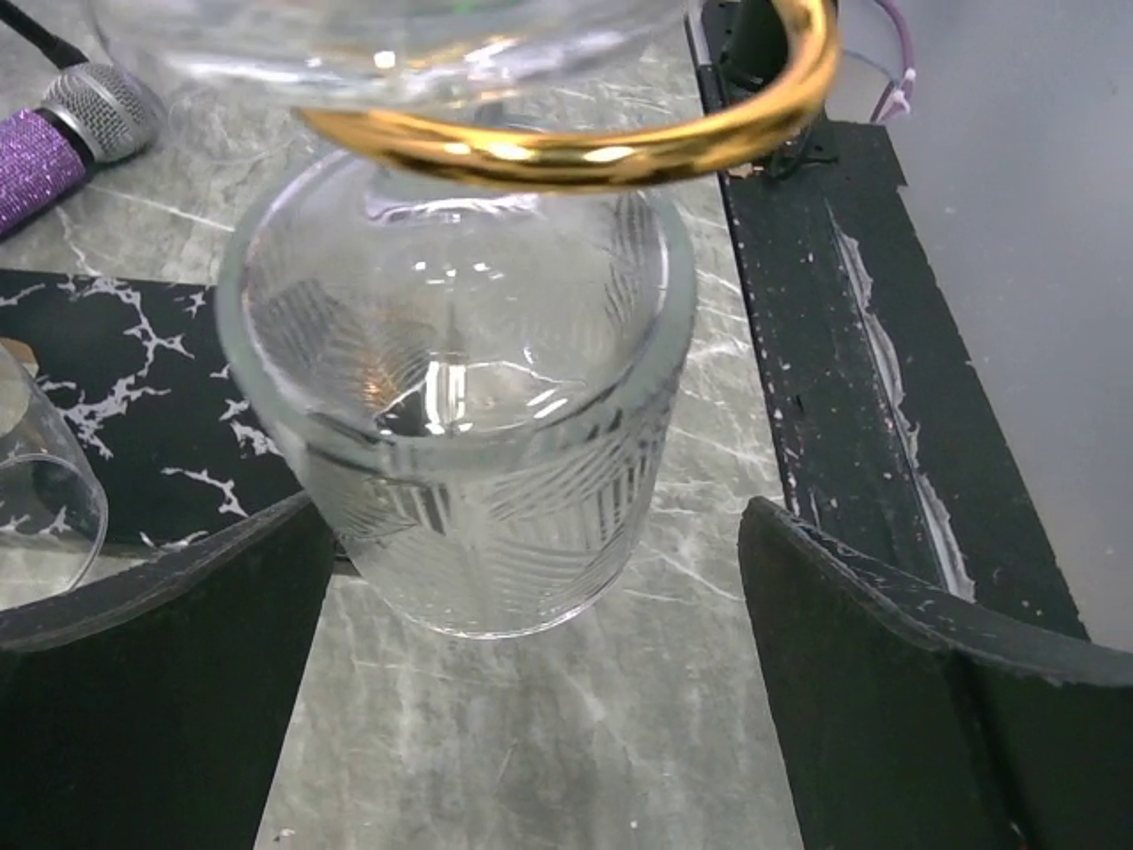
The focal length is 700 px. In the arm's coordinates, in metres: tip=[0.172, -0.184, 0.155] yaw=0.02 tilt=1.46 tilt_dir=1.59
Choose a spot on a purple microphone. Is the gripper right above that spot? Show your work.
Purple microphone: pixel (92, 123)
Spot straight below the gripper: (540, 678)
Gap right in the picture: about -0.262 m
Gap up in the picture: about 0.285 m
Picture right, in the arm's axes = (cos(yaw), sin(yaw)) = (cos(0.02), sin(0.02)) = (1.000, 0.020)
Picture up, in the arm's axes = (-sin(yaw), cos(yaw)) = (-0.020, 1.000)
Move = gap right * picture right + gap up * picture up = -0.262 * (1.000, 0.020) + 0.285 * (-0.020, 1.000) = (-0.268, 0.280) m
Target = tip + move = (0.172, -0.184) + (-0.268, 0.280) = (-0.096, 0.096) m
Length of the move = sqrt((-0.268)^2 + 0.280^2) = 0.388 m
Lined up (within 0.02 m)? 0.388 >= 0.02, so no
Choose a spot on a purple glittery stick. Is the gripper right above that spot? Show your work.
Purple glittery stick: pixel (41, 167)
Spot straight below the gripper: (540, 678)
Gap right in the picture: about -0.280 m
Gap up in the picture: about 0.251 m
Picture right, in the arm's axes = (cos(yaw), sin(yaw)) = (cos(0.02), sin(0.02)) = (1.000, 0.020)
Picture up, in the arm's axes = (-sin(yaw), cos(yaw)) = (-0.020, 1.000)
Move = gap right * picture right + gap up * picture up = -0.280 * (1.000, 0.020) + 0.251 * (-0.020, 1.000) = (-0.285, 0.245) m
Target = tip + move = (0.172, -0.184) + (-0.285, 0.245) = (-0.113, 0.061) m
Length of the move = sqrt((-0.285)^2 + 0.245^2) = 0.376 m
Lined up (within 0.02 m)? 0.376 >= 0.02, so no
